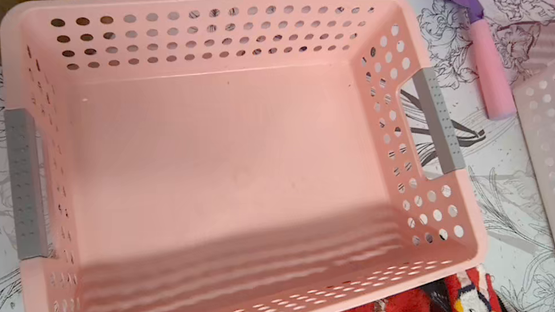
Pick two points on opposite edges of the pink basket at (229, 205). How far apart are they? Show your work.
True span ≈ 29.2 cm
Edges: (13, 200), (458, 147)
Span in the image = √((458 − 13)² + (200 − 147)²) = 448 px
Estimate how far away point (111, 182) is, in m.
0.295
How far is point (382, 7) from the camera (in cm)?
31.4
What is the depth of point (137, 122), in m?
0.310
